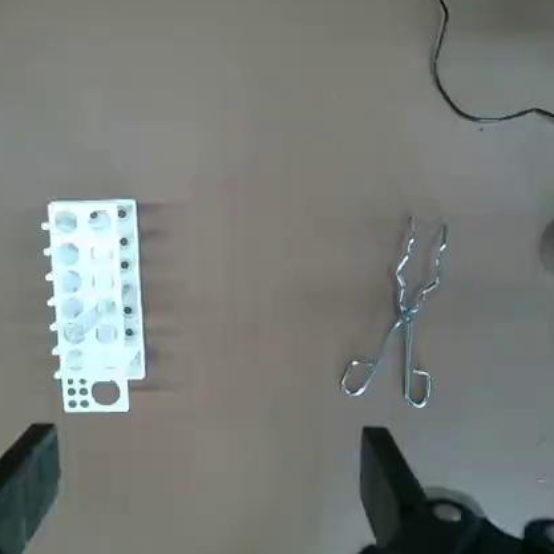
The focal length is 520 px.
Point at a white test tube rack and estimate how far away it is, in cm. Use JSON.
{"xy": [96, 306], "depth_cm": 53.4}
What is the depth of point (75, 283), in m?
0.535
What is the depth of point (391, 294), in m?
0.622
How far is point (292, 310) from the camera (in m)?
0.627
